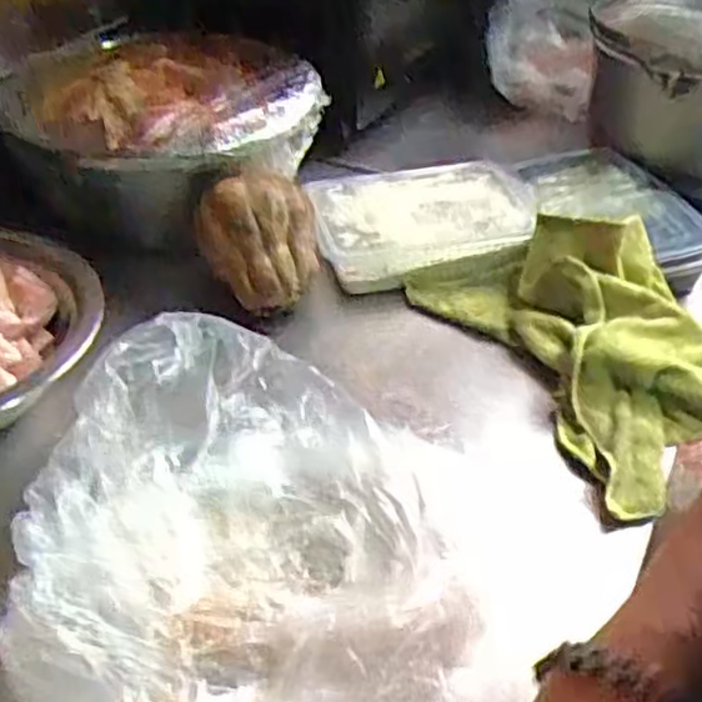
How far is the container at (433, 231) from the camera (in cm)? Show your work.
Edges: (318, 240), (536, 209)
Real size ≈ 20.3 cm
Apparent size = √((536 - 318)² + (240 - 209)²) = 220 px
Focal length ≈ 830 px
Depth = focal length · real size / apparent size = 830 · 20.3 / 220 = 76.6 cm
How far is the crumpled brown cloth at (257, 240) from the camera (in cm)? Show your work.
Edges: (256, 166), (256, 315)
Real size ≈ 12.3 cm
Apparent size = 315 - 166 = 149 px
Depth = focal length · real size / apparent size = 830 · 12.3 / 149 = 68.5 cm
